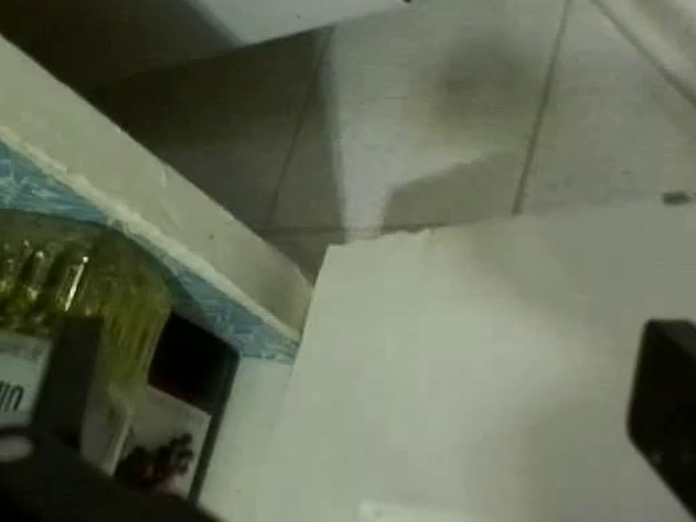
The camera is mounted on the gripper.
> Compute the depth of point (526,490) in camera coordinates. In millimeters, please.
228 mm
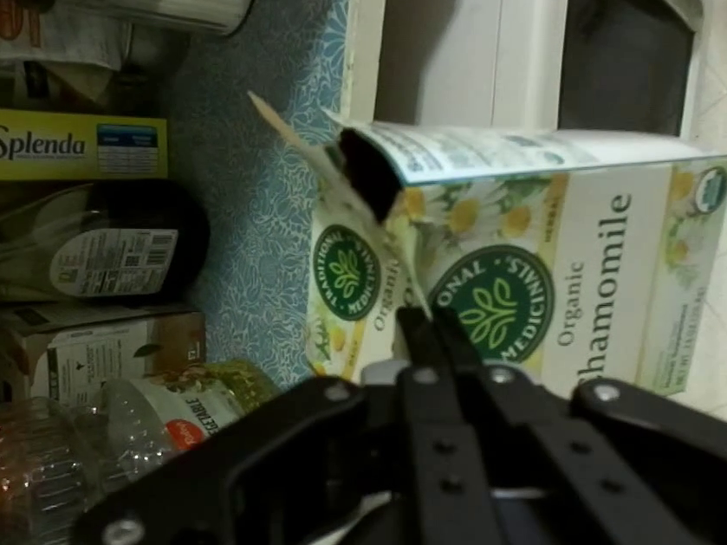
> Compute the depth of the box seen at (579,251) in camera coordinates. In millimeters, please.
185 mm
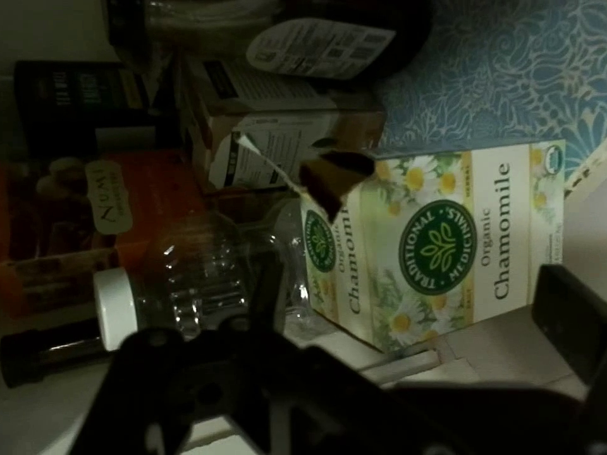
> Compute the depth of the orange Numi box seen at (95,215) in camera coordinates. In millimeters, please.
305 mm
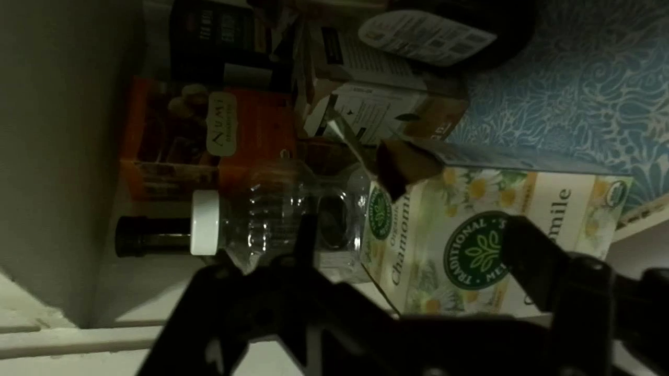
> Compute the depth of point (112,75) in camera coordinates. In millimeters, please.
313 mm
